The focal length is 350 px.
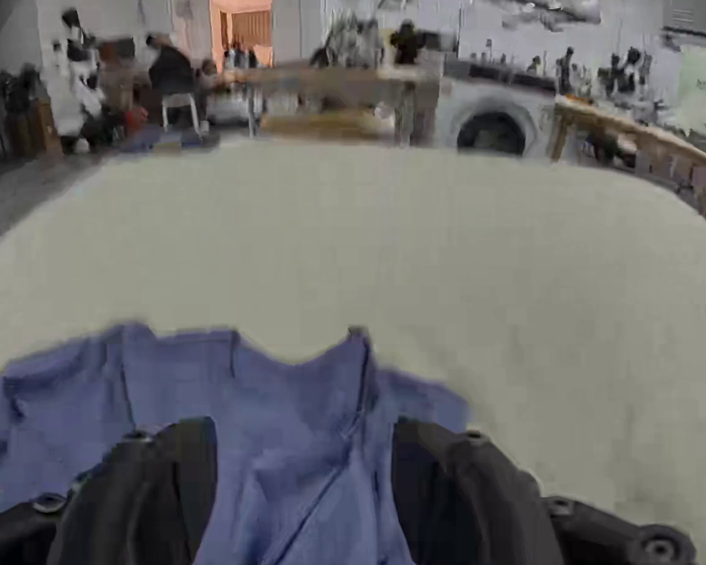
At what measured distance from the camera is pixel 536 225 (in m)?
0.52

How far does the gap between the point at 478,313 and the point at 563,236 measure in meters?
0.28

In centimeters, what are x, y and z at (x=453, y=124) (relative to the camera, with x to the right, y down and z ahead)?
(47.1, -70.1, 145.4)

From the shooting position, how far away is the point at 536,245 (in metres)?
0.48

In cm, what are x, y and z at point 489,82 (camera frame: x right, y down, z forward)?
(62.6, -85.2, 131.2)

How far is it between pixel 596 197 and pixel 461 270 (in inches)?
21.45

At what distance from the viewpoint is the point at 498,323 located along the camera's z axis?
355 millimetres

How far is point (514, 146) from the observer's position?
1520 millimetres

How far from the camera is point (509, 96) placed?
4.389 ft

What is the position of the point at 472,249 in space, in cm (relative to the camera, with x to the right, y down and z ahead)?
(15.7, -4.2, 44.2)

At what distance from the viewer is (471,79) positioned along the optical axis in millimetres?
1313

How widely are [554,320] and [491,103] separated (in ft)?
4.47

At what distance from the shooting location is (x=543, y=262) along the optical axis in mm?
448

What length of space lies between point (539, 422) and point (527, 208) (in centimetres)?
40.1

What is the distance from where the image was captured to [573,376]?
0.32 metres

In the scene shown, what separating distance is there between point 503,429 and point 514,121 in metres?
1.58

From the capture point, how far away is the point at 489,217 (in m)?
0.51
